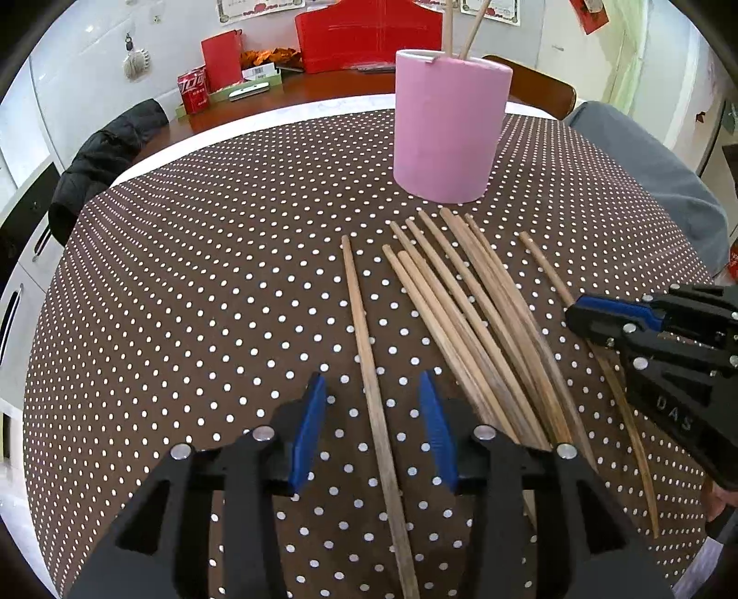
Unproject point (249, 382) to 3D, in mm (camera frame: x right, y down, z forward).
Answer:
(-60, 37, 128)

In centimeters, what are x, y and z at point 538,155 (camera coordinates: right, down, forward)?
(19.8, -18.0, 25.8)

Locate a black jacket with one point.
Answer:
(102, 161)

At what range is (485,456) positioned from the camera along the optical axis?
0.07 metres

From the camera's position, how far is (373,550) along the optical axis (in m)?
0.09

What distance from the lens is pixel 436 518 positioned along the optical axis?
9.4 centimetres

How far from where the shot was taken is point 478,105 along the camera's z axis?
13.2 centimetres

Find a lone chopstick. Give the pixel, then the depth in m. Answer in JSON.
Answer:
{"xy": [366, 352], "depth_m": 0.134}

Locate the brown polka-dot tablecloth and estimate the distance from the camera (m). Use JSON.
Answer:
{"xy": [208, 286], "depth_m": 0.160}

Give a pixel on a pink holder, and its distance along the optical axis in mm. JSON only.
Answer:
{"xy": [450, 129], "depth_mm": 150}

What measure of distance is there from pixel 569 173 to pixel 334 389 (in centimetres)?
33.3

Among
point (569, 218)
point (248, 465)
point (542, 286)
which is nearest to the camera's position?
point (248, 465)

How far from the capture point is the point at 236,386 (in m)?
0.13

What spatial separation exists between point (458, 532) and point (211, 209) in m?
0.28

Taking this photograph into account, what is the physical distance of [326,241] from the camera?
17.9 centimetres

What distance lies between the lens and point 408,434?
0.12m

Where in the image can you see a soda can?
(192,90)

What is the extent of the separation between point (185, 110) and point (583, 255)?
2.693 feet

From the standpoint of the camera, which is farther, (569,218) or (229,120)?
(229,120)

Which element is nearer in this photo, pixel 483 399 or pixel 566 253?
pixel 483 399

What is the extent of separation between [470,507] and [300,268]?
156 millimetres

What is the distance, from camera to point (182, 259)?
0.18m
